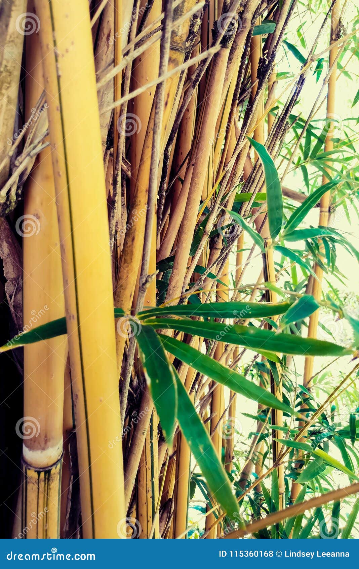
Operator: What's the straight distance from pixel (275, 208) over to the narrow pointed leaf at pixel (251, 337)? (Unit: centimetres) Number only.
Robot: 20.9
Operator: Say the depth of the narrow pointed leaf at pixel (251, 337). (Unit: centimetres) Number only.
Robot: 47.0
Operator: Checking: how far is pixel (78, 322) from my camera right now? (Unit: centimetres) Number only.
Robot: 43.7
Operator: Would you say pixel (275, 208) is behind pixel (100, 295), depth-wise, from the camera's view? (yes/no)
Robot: Yes.
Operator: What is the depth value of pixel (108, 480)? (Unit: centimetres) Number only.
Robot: 45.4
